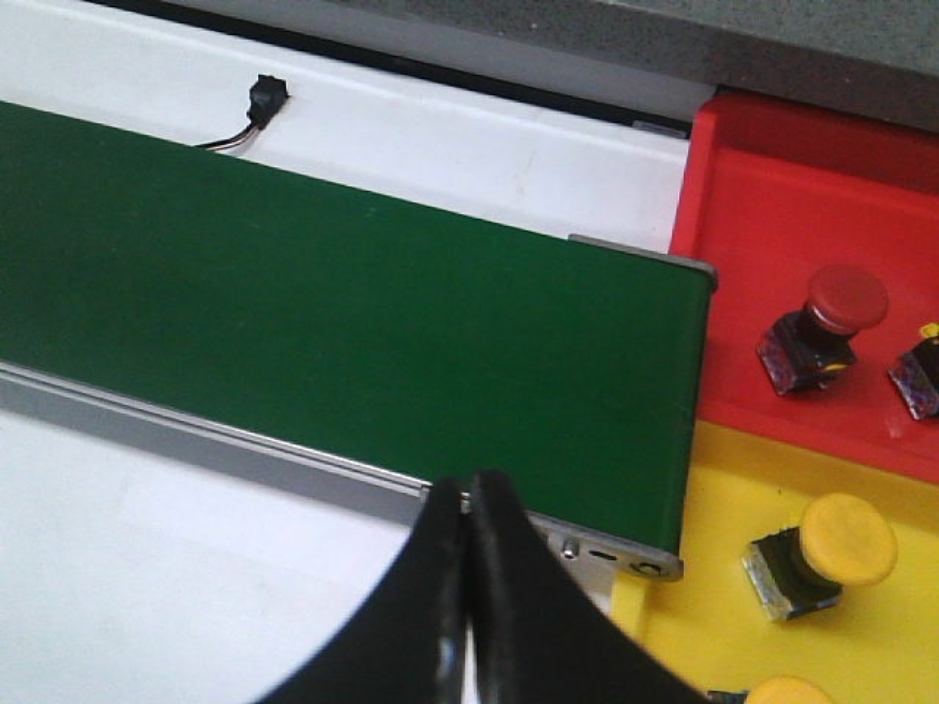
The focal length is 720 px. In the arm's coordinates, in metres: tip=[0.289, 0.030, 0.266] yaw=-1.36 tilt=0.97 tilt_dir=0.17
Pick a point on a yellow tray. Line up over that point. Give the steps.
Yellow tray: at (690, 644)
Spot straight below the gripper: below the picture
Offset right in the picture: about 0.109 m
Offset up in the picture: about 0.034 m
Picture right, in the arm's axes = (cos(yaw), sin(yaw)) = (cos(-1.36), sin(-1.36)) = (0.209, -0.978)
Picture up, in the arm's axes = (-sin(yaw), cos(yaw)) = (0.978, 0.209)
Move = offset right * picture right + offset up * picture up = 0.109 * (0.209, -0.978) + 0.034 * (0.978, 0.209) = (0.056, -0.099) m
Target = tip + move = (0.289, 0.030) + (0.056, -0.099) = (0.345, -0.069) m
Length of the move = sqrt(0.056^2 + (-0.099)^2) = 0.114 m
Lined up to begin with (within 0.02 m)? 0.114 >= 0.02, so no
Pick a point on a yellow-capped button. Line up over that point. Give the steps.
Yellow-capped button: at (826, 555)
Spot straight below the gripper: below the picture
Offset right in the picture: about 0.145 m
Offset up in the picture: about 0.051 m
Picture right, in the arm's axes = (cos(yaw), sin(yaw)) = (cos(-1.36), sin(-1.36)) = (0.209, -0.978)
Picture up, in the arm's axes = (-sin(yaw), cos(yaw)) = (0.978, 0.209)
Move = offset right * picture right + offset up * picture up = 0.145 * (0.209, -0.978) + 0.051 * (0.978, 0.209) = (0.080, -0.131) m
Target = tip + move = (0.289, 0.030) + (0.080, -0.131) = (0.369, -0.101) m
Length of the move = sqrt(0.080^2 + (-0.131)^2) = 0.153 m
Lined up to begin with (within 0.02 m)? 0.153 >= 0.02, so no
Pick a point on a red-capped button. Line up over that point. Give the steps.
Red-capped button: at (823, 330)
Spot straight below the gripper: below the picture
Offset right in the picture: about 0.182 m
Offset up in the picture: about 0.166 m
Picture right, in the arm's axes = (cos(yaw), sin(yaw)) = (cos(-1.36), sin(-1.36)) = (0.209, -0.978)
Picture up, in the arm's axes = (-sin(yaw), cos(yaw)) = (0.978, 0.209)
Move = offset right * picture right + offset up * picture up = 0.182 * (0.209, -0.978) + 0.166 * (0.978, 0.209) = (0.200, -0.143) m
Target = tip + move = (0.289, 0.030) + (0.200, -0.143) = (0.489, -0.113) m
Length of the move = sqrt(0.200^2 + (-0.143)^2) = 0.246 m
Lined up to begin with (within 0.02 m)? 0.246 >= 0.02, so no
